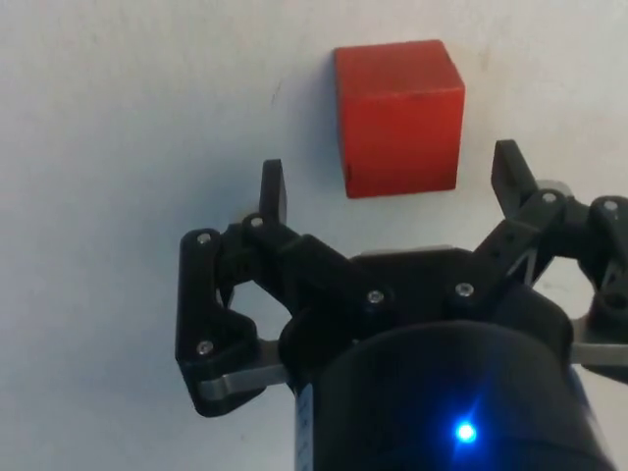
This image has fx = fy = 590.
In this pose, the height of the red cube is fifty-one millimetres.
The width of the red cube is forty-nine millimetres.
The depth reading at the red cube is two hundred thirty-eight millimetres.
